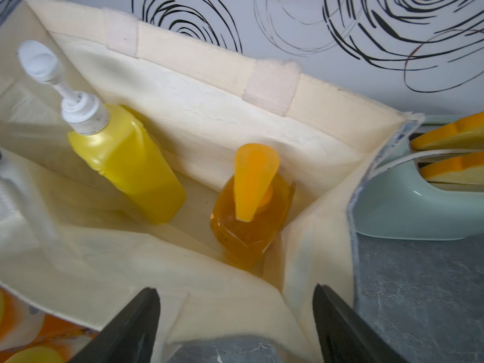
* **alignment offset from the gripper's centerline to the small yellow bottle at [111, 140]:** Left: 5.1 in; up: 1.2 in.
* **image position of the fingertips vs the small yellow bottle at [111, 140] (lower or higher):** Lower.
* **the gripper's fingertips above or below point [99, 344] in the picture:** Above.
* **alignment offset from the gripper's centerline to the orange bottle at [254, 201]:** Right: 0.4 in; up: 0.8 in.
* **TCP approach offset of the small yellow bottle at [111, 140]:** 5.5 in.
